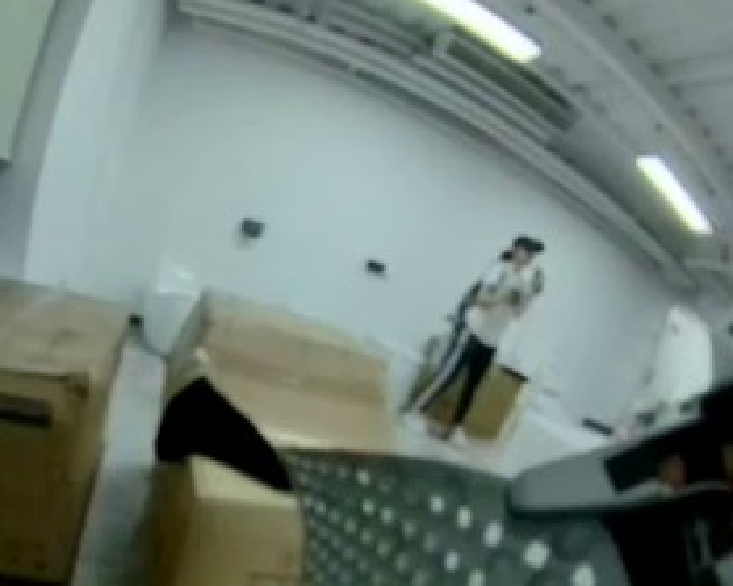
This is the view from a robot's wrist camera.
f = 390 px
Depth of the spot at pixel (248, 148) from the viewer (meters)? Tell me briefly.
Its depth is about 3.09 metres.

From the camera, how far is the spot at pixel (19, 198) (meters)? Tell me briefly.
Its depth is about 1.35 metres.

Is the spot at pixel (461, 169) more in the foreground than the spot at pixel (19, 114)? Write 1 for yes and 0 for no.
0

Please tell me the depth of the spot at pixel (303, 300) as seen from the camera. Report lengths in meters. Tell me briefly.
Around 3.35 metres.

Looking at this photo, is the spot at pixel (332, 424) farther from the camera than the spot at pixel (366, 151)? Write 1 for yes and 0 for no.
0

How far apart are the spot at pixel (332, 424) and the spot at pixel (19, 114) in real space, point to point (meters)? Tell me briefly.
Best guess: 1.76 metres.

